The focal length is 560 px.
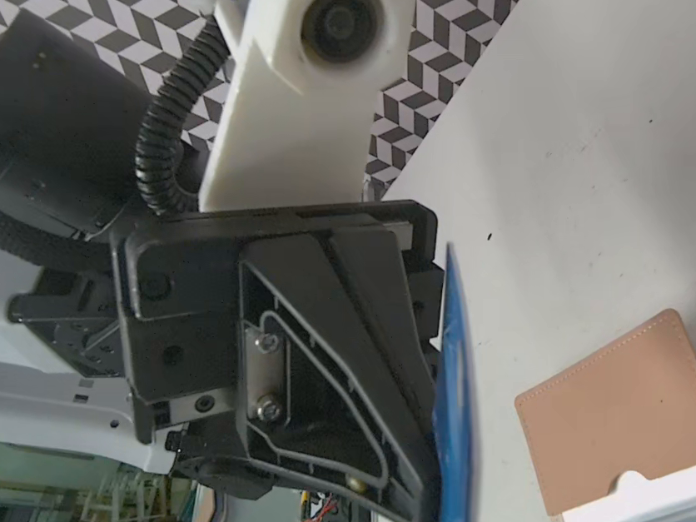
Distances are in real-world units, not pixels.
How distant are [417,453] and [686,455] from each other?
0.156 meters

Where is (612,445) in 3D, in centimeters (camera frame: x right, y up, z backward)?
(12.2, -7.9, -24.3)

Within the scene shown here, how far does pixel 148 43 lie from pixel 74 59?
38.3cm

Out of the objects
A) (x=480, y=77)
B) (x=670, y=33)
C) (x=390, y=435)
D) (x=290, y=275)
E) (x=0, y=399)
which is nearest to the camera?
(x=390, y=435)

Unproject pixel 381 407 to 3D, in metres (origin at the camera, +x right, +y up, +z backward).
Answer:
(0.009, -0.031, -0.127)

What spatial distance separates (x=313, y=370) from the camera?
0.162 meters

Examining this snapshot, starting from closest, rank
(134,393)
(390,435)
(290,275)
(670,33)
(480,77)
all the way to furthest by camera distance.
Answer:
(390,435) → (290,275) → (134,393) → (670,33) → (480,77)

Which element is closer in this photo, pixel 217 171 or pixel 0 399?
pixel 217 171

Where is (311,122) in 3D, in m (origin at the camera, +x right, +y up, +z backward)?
(-0.009, 0.038, -0.168)

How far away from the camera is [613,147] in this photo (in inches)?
11.74

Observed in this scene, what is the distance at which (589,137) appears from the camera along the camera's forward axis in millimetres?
317

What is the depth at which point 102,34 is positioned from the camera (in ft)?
1.811

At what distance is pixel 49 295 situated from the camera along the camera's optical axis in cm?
29.7

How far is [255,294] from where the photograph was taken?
0.158m

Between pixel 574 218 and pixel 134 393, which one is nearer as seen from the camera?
pixel 134 393

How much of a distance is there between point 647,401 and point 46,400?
1.267 feet

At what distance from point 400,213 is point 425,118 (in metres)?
0.464

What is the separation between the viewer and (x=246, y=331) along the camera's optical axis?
0.534ft

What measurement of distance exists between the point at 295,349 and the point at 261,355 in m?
0.011

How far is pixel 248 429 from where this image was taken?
0.169 m

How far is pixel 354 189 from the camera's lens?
7.44 inches

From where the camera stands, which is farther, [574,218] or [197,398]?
[574,218]

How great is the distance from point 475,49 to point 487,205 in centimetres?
25.0
